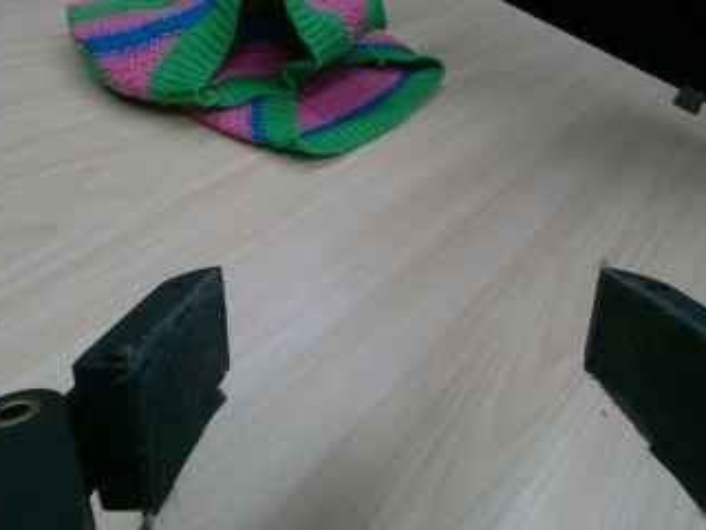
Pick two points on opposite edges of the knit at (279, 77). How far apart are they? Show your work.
Actual size: about 20.0 cm
Edges: (93, 77), (442, 77)
Size in the image = 442 - 93 = 349 px
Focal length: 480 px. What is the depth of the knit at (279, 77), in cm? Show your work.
Distance = focal length * actual size / size in the image = 480 * 20.0 / 349 = 27.5 cm
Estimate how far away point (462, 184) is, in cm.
25.0
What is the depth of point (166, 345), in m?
0.07
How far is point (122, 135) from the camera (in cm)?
21.9
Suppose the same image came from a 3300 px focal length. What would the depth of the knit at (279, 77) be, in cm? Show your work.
Distance = focal length * actual size / size in the image = 3300 * 20.0 / 349 = 189.1 cm
